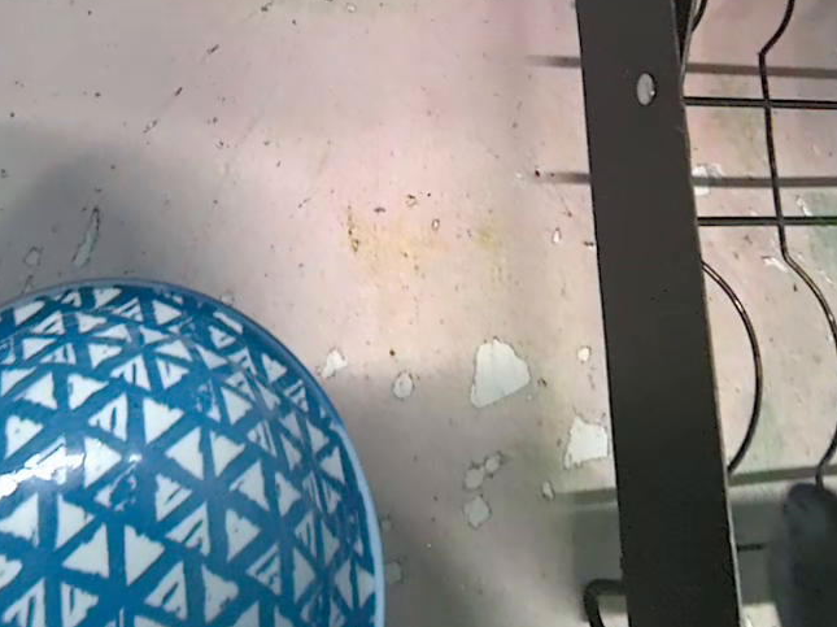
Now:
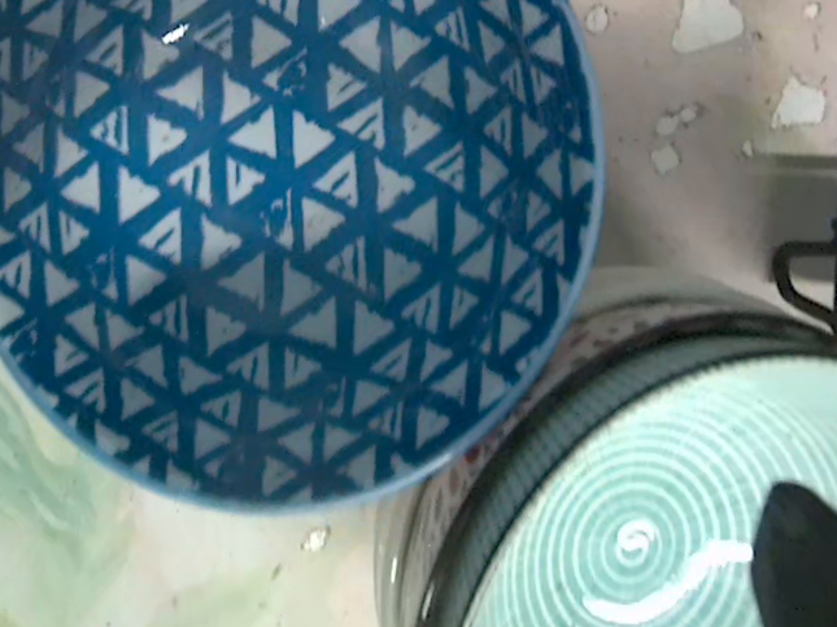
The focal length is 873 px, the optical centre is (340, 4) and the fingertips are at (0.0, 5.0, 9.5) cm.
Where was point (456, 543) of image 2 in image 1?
out of view
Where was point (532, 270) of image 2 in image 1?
out of view
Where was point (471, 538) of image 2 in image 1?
out of view
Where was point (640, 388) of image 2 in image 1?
out of view
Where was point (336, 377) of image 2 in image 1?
out of view
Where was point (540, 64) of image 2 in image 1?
[328, 479]
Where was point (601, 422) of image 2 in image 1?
out of view
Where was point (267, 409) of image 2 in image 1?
out of view
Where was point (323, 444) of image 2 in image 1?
out of view
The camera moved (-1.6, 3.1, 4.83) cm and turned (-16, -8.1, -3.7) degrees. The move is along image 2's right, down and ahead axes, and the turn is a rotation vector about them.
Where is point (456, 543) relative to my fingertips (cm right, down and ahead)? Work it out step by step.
In image 1: out of view, so can't triangulate
Depth by eye ≈ 14.8 cm
Right of the camera ≈ 2.0 cm
Down from the camera ≈ 8.5 cm
From the fingertips = (right, down, depth) − fingertips = (2.0, 8.5, 14.8) − (0.0, 5.0, 9.5) = (2.0, 3.5, 5.3) cm
If I closed now, would that point be between the fingertips? no
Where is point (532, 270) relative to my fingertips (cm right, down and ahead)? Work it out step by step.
In image 1: out of view, so can't triangulate
Depth by eye ≈ 16.1 cm
Right of the camera ≈ 3.5 cm
Down from the camera ≈ 4.6 cm
From the fingertips = (right, down, depth) − fingertips = (3.5, 4.6, 16.1) − (0.0, 5.0, 9.5) = (3.5, -0.4, 6.6) cm
If I closed now, would that point be between the fingertips? no
